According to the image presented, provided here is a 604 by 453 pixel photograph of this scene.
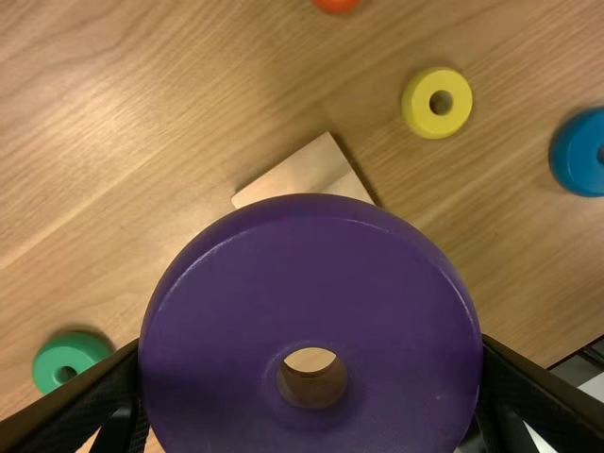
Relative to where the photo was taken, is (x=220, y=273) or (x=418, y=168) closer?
(x=220, y=273)

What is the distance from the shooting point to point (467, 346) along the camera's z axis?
7.6cm

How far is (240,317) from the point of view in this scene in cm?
7.3

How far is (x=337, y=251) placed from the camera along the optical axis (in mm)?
71

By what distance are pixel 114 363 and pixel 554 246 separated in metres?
0.34

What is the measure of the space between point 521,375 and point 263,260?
5.3cm

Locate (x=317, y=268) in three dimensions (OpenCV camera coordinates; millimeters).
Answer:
(2, 8, 72)

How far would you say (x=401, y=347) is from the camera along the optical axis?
7.6cm

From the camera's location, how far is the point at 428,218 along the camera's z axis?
29.3 cm

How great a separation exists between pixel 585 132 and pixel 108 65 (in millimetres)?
343

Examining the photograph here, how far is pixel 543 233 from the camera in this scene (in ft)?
0.99

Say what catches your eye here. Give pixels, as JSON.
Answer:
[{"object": "purple ring", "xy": [311, 256]}]

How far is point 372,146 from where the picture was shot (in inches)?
10.94

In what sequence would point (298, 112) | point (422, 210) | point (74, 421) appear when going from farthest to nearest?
point (422, 210) > point (298, 112) > point (74, 421)

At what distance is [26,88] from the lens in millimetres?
253

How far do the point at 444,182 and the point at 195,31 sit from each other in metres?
0.21

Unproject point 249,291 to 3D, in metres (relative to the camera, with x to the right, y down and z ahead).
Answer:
(-0.011, 0.013, 0.072)

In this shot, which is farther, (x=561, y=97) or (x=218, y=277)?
(x=561, y=97)
